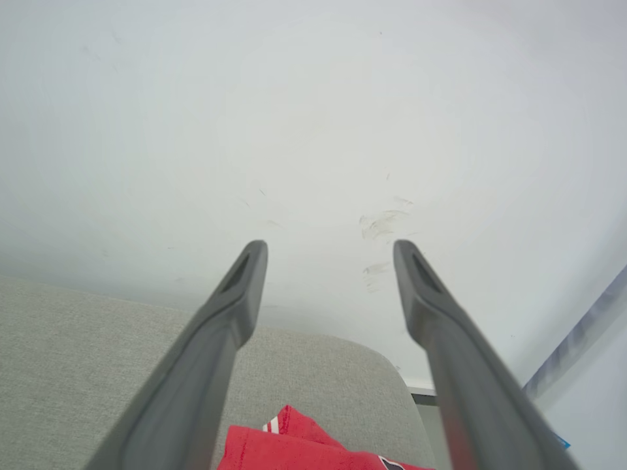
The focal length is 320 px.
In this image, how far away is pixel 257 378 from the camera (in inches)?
14.05

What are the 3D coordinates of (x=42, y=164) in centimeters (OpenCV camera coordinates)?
(-40.9, -10.6, 48.6)

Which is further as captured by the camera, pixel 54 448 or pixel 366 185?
pixel 366 185

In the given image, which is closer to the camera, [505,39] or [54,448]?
[54,448]

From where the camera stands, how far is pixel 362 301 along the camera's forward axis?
23.97 inches

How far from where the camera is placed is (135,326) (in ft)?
1.254

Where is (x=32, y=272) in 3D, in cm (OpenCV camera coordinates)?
(-49.1, 6.6, 56.3)

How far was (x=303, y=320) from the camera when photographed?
2.043ft

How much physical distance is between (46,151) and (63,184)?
5.2 centimetres

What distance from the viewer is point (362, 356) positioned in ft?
1.460

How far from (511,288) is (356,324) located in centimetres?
31.4

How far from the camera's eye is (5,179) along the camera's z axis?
0.494m

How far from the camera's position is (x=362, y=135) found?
477 millimetres

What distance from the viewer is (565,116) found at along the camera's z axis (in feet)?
1.529

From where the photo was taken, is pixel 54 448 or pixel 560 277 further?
pixel 560 277

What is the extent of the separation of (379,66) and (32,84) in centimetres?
48.1

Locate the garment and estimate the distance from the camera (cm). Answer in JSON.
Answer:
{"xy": [303, 446], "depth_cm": 26.3}

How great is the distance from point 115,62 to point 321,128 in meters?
0.291
